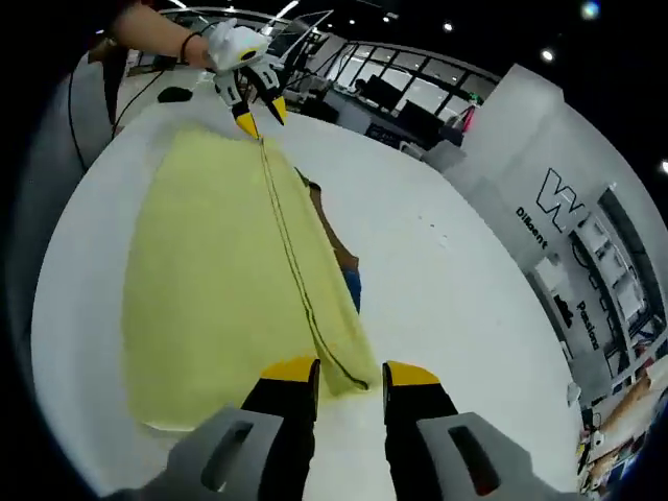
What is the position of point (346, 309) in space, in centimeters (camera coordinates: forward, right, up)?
(17.2, -0.1, -3.8)

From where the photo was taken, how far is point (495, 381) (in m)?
0.21

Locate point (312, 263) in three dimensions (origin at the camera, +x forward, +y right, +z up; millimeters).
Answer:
(188, -29, -2)

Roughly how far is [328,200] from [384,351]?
19.2 centimetres

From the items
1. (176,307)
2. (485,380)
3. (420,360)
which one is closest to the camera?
(176,307)

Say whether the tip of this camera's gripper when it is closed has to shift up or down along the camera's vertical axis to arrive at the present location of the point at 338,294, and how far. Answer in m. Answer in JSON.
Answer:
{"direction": "up", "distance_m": 0.028}

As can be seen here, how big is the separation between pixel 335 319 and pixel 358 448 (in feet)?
0.32

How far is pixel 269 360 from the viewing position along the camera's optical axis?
120mm

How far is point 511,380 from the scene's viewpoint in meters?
0.23

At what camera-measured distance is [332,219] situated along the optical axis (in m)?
0.25

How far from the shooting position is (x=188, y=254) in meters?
0.13

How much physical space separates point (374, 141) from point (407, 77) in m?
4.15

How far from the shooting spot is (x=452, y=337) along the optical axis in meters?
0.22

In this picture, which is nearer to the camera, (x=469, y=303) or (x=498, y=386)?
(x=498, y=386)

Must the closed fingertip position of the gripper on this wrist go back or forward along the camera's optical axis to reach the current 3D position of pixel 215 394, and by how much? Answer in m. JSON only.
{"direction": "back", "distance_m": 0.038}

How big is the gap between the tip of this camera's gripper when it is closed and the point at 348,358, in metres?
0.03

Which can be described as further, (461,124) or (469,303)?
(461,124)

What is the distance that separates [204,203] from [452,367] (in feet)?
0.97

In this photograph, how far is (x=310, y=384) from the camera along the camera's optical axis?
8.1 centimetres

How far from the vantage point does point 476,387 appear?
18.7 cm

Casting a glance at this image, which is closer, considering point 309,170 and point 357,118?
point 309,170

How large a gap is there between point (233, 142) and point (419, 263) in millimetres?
320

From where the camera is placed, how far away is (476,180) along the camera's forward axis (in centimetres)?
206.6

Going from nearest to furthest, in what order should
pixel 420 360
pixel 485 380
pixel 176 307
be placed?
pixel 176 307 < pixel 420 360 < pixel 485 380

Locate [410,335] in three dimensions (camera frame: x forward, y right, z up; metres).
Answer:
(0.194, 0.060, -0.070)

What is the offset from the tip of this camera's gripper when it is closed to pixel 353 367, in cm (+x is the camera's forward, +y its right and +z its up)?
(1.4, -0.7, -1.9)

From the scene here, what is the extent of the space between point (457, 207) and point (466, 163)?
1940mm
